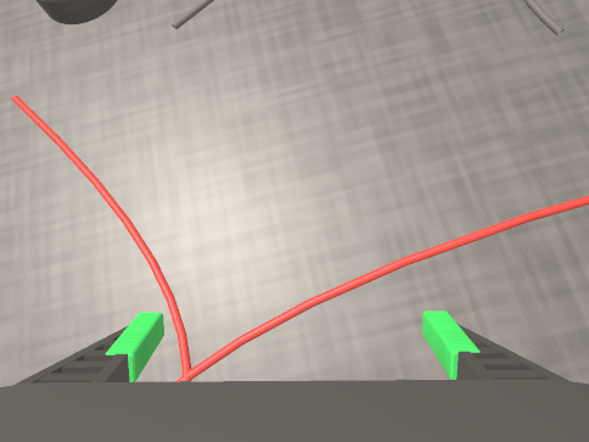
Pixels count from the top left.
What's the distance from my viewpoint to the spot at pixel x=343, y=240? (in centimetres) Return JSON. -> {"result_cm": 18.3}
distance from camera to the spot at pixel x=78, y=218? (in centimetres) Return JSON. -> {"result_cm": 20.3}
Tell me the distance from the viewpoint to the spot at pixel x=369, y=71. (in centimetres) Return JSON. -> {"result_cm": 20.8}
Along the viewing direction, how far away is the spot at pixel x=217, y=221? (in centimetres) Return JSON. -> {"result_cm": 19.3}
Say the depth of the spot at pixel x=107, y=262. (in centimetres) Return JSON. -> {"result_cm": 19.4}
How far into the scene is the spot at pixel x=130, y=173, counting from the camera? (in centimetres) Return JSON. -> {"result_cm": 20.7}
Quick one: depth of the spot at pixel x=15, y=308? (in centimetres) Return JSON. -> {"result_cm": 19.2}
